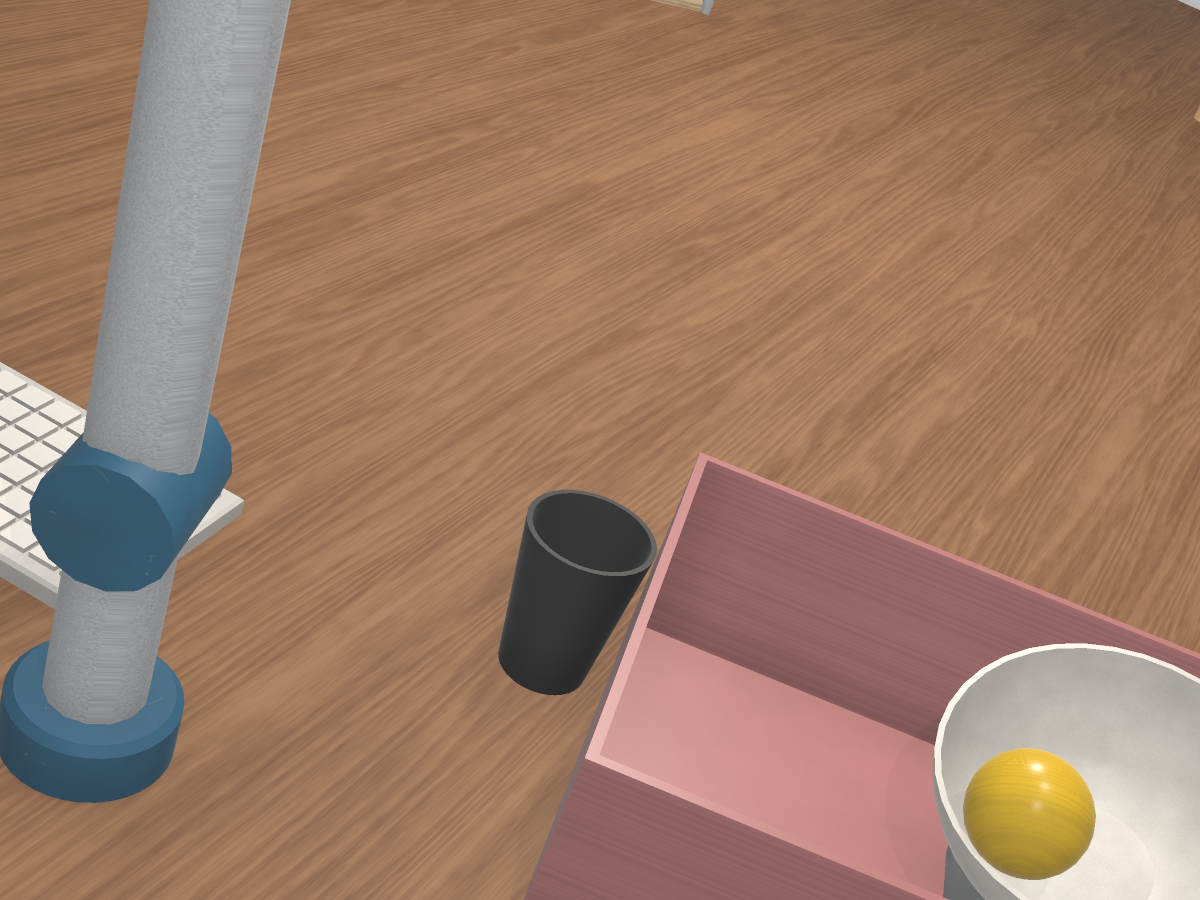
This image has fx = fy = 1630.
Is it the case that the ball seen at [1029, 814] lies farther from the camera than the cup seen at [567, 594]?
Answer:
no
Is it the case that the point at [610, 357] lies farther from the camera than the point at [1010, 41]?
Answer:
no
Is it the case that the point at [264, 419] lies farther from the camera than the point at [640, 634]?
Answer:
yes
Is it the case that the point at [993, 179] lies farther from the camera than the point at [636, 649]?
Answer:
yes
